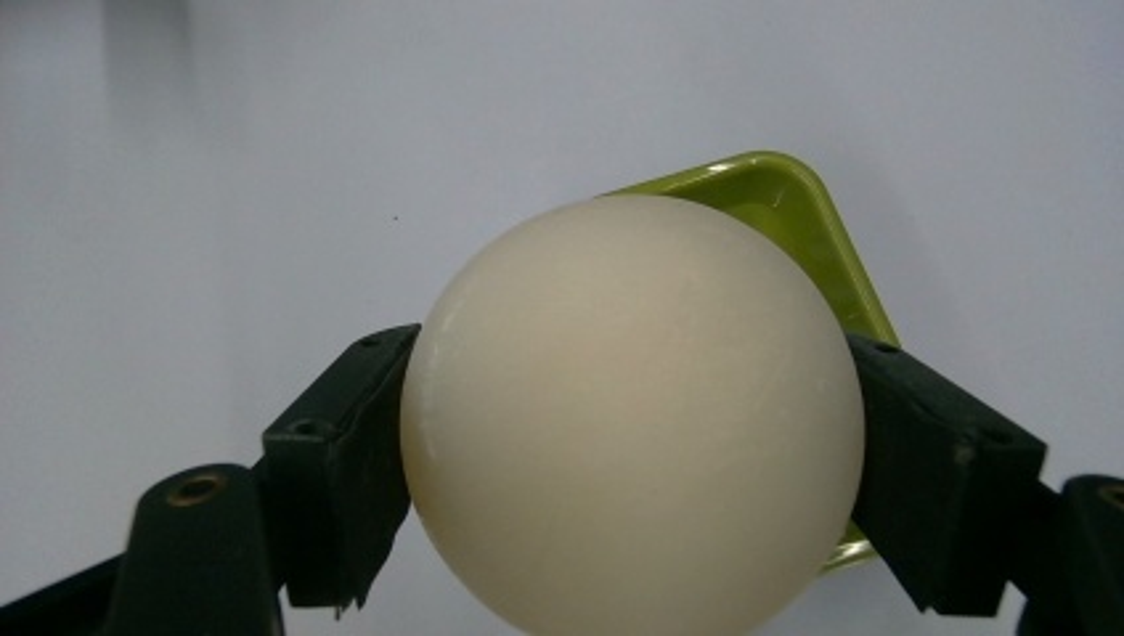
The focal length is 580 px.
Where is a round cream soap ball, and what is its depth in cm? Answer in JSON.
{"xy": [634, 401], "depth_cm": 7.4}
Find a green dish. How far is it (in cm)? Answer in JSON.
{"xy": [759, 186], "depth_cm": 20.2}
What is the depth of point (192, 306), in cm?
23.5
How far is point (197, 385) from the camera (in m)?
0.22
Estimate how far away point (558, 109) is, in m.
0.25
